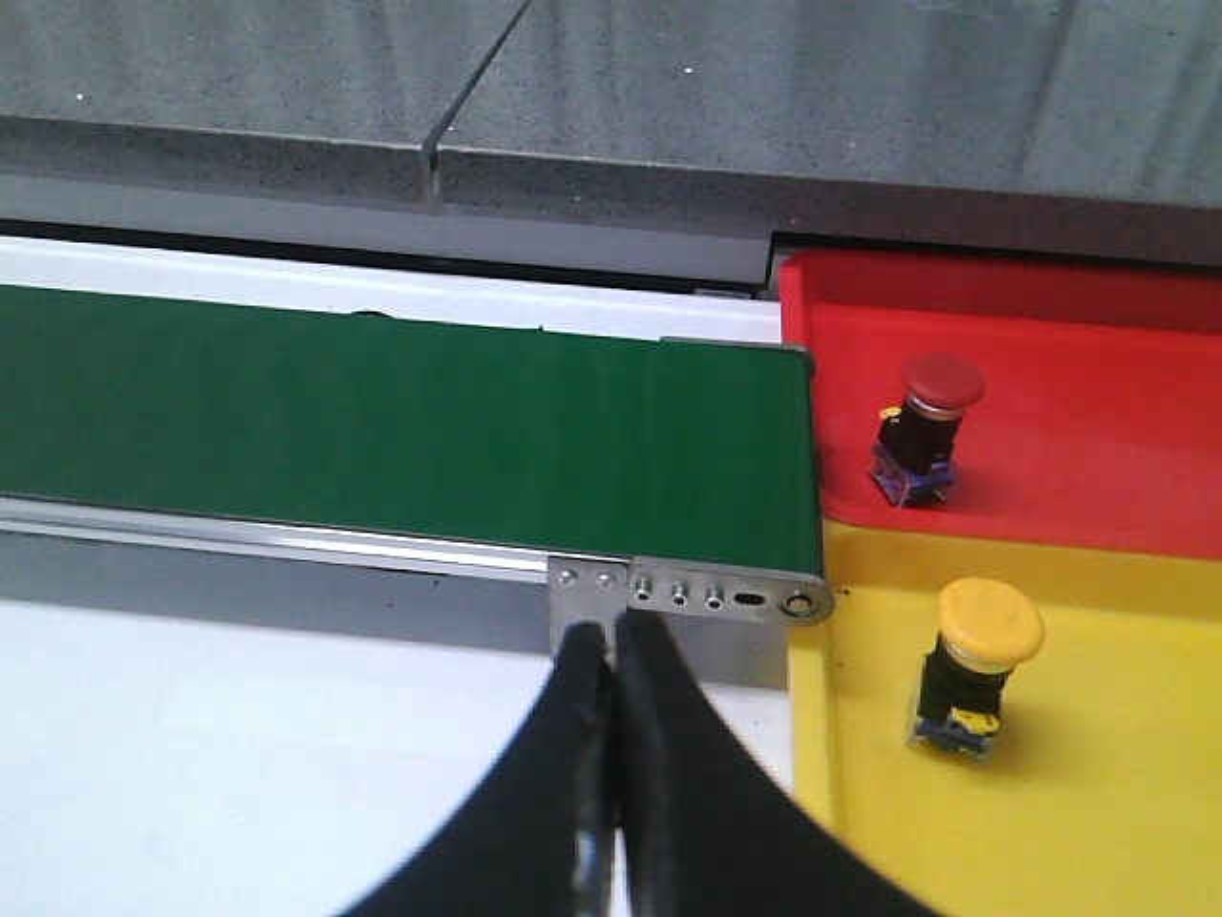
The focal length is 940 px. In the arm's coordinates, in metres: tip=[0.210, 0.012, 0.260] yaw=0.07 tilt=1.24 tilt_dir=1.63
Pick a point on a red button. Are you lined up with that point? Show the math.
Red button: pixel (927, 428)
Spot straight below the gripper: below the picture
Offset right in the picture ≈ 0.149 m
Offset up in the picture ≈ 0.282 m
Picture right, in the arm's axes = (cos(yaw), sin(yaw)) = (cos(0.07), sin(0.07)) = (0.998, 0.070)
Picture up, in the arm's axes = (-sin(yaw), cos(yaw)) = (-0.070, 0.998)
Move = offset right * picture right + offset up * picture up = 0.149 * (0.998, 0.070) + 0.282 * (-0.070, 0.998) = (0.129, 0.292) m
New position = tip + move = (0.210, 0.012) + (0.129, 0.292) = (0.339, 0.304) m
Distance to move = sqrt(0.129^2 + 0.292^2) = 0.319 m
Lined up (within 0.02 m)? 0.319 >= 0.02, so no
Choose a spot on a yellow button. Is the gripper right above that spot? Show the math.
Yellow button: pixel (976, 663)
Spot straight below the gripper: below the picture
Offset right in the picture ≈ 0.127 m
Offset up in the picture ≈ 0.141 m
Picture right, in the arm's axes = (cos(yaw), sin(yaw)) = (cos(0.07), sin(0.07)) = (0.998, 0.070)
Picture up, in the arm's axes = (-sin(yaw), cos(yaw)) = (-0.070, 0.998)
Move = offset right * picture right + offset up * picture up = 0.127 * (0.998, 0.070) + 0.141 * (-0.070, 0.998) = (0.117, 0.150) m
New position = tip + move = (0.210, 0.012) + (0.117, 0.150) = (0.327, 0.162) m
Distance to move = sqrt(0.117^2 + 0.150^2) = 0.190 m
Lined up (within 0.02 m)? 0.190 >= 0.02, so no
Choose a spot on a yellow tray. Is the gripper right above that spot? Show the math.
Yellow tray: pixel (1108, 765)
Spot straight below the gripper: below the picture
Offset right in the picture ≈ 0.194 m
Offset up in the picture ≈ 0.141 m
Picture right, in the arm's axes = (cos(yaw), sin(yaw)) = (cos(0.07), sin(0.07)) = (0.998, 0.070)
Picture up, in the arm's axes = (-sin(yaw), cos(yaw)) = (-0.070, 0.998)
Move = offset right * picture right + offset up * picture up = 0.194 * (0.998, 0.070) + 0.141 * (-0.070, 0.998) = (0.184, 0.154) m
New position = tip + move = (0.210, 0.012) + (0.184, 0.154) = (0.394, 0.166) m
Distance to move = sqrt(0.184^2 + 0.154^2) = 0.240 m
Lined up (within 0.02 m)? 0.240 >= 0.02, so no
